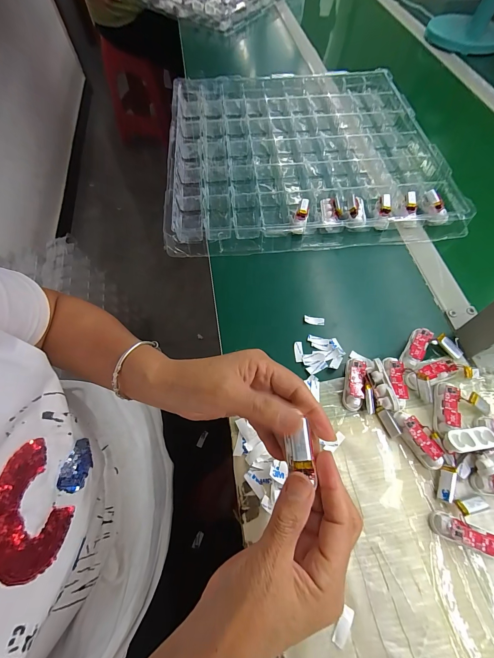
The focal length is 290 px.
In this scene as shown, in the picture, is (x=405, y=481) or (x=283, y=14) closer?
(x=405, y=481)

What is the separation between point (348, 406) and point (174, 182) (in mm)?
420

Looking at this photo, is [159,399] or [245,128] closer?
[159,399]

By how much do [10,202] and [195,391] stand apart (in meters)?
2.13

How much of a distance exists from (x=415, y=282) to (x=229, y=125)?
46.6cm

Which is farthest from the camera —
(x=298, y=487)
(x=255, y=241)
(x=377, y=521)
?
(x=255, y=241)

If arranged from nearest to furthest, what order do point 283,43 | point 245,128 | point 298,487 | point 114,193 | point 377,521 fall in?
point 298,487, point 377,521, point 245,128, point 283,43, point 114,193

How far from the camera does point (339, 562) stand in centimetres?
17.5

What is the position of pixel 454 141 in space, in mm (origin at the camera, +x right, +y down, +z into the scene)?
(724, -652, 998)

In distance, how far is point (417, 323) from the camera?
373 mm

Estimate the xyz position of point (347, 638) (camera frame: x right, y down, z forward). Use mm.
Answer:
(84, 256, 227)

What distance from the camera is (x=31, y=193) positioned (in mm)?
1760

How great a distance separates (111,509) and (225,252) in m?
0.35

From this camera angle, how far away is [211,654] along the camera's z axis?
0.16 metres

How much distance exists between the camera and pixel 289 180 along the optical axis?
51.4 centimetres

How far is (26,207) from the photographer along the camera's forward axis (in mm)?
1737

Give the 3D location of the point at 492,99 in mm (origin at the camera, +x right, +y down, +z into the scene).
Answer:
(586, -544, 683)

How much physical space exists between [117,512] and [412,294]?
455mm

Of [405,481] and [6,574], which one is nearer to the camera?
[6,574]

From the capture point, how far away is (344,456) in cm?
29.7

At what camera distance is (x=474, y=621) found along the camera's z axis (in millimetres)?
232

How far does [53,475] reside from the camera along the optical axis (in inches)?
9.39

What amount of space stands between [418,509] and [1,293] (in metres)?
0.44
